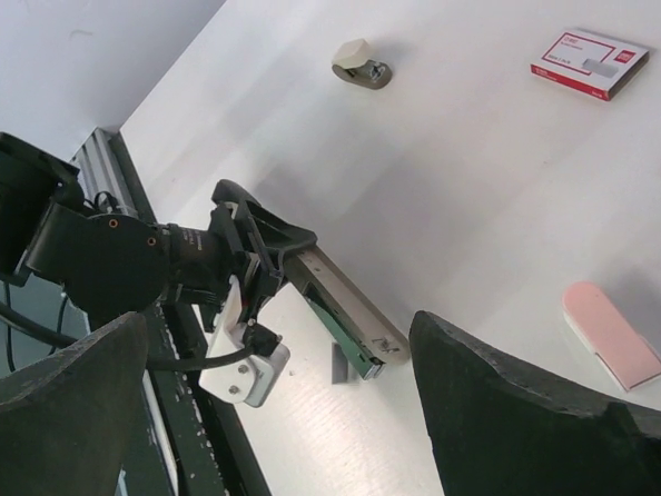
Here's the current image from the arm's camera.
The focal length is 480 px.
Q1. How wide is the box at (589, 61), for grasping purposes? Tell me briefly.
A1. 6.5 cm

